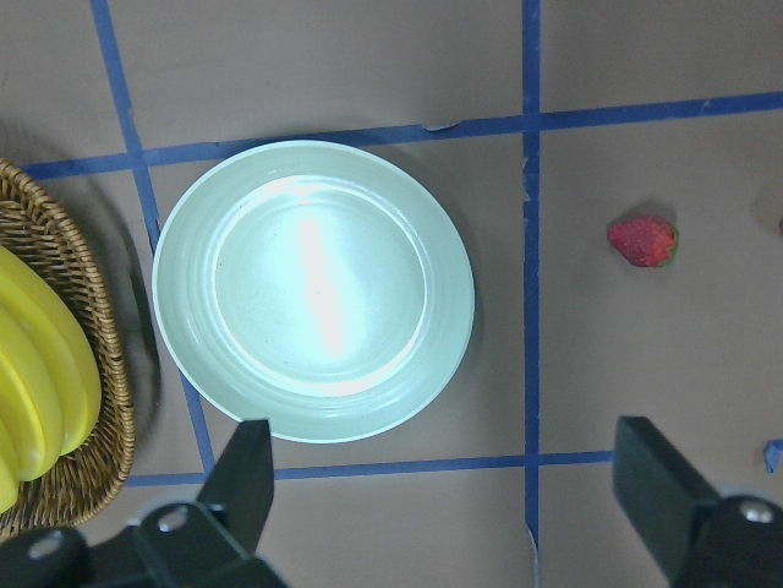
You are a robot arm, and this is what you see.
- Required end-effector translation to the plate @ (x=313, y=278), in inches? No need to be exact. Reply in plain English.
- That's 3 inches to the left, 0 inches up and 8 inches forward.
